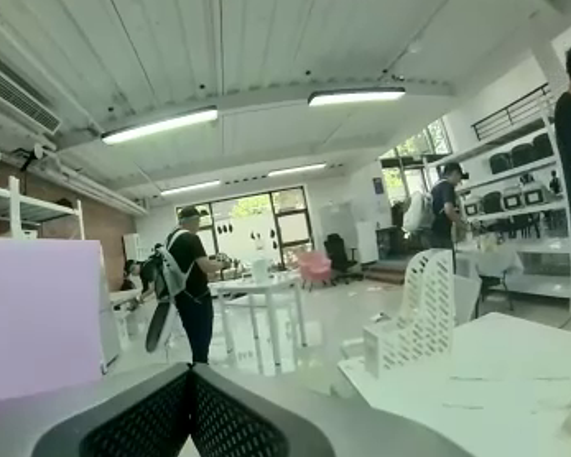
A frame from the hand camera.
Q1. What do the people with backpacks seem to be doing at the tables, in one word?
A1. Handling

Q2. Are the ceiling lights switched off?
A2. No, they're on.

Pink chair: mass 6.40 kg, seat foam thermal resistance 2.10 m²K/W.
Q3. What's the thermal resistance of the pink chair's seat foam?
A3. The seat foam's thermal resistance is 2.10 m²K/W.

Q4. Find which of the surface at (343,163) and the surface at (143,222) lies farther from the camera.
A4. The surface at (343,163)

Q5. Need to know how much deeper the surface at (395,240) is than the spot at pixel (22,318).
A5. ~6.26 m

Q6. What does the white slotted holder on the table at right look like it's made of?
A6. It looks like white plastic.

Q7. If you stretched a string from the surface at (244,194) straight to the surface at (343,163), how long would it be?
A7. ~2.34 m

